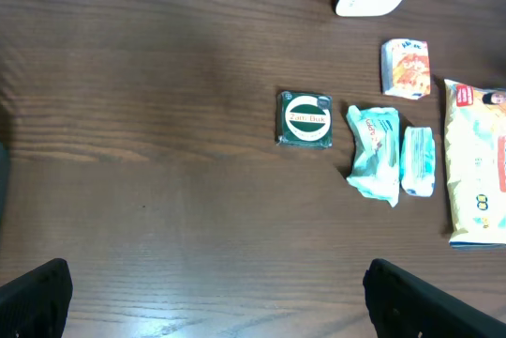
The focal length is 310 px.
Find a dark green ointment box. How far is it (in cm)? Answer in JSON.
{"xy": [303, 107], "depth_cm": 37.0}
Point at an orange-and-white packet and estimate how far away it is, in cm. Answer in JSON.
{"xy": [405, 53], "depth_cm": 39.3}
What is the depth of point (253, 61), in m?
0.400
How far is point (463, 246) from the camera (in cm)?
38.6
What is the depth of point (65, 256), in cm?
34.0
